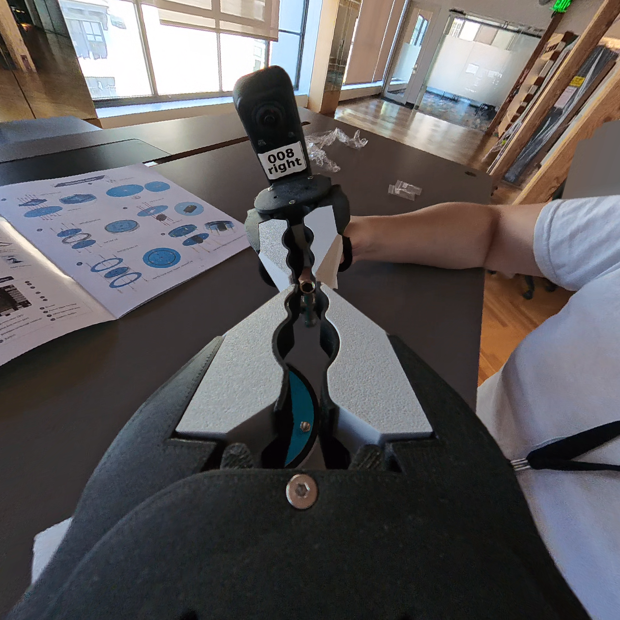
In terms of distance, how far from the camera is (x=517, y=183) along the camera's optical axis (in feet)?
14.644

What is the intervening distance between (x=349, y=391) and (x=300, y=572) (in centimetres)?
4.0

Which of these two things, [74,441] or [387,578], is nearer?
[387,578]

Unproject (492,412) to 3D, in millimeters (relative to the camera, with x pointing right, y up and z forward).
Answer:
(207, -117, 296)

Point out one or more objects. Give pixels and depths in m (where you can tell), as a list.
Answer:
- open instruction booklet (100, 234): 0.314 m
- small clear bag (404, 191)
- wrench (307, 288): 0.146 m

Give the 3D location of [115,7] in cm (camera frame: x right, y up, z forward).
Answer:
(-197.4, 307.0, 264.3)

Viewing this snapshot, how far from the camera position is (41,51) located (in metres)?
1.965

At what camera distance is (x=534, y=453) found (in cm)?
23.7

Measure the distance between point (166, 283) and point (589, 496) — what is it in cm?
42.1

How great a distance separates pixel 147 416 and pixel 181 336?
19.5 centimetres

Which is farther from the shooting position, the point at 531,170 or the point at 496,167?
the point at 531,170

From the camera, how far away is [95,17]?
2564 millimetres

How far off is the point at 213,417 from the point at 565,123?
673.4 centimetres

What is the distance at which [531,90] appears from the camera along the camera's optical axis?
16.355ft

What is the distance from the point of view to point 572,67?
3.094 metres

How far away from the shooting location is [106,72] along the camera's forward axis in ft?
9.278

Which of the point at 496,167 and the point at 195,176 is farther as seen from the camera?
the point at 496,167

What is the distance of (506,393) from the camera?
29.2 cm
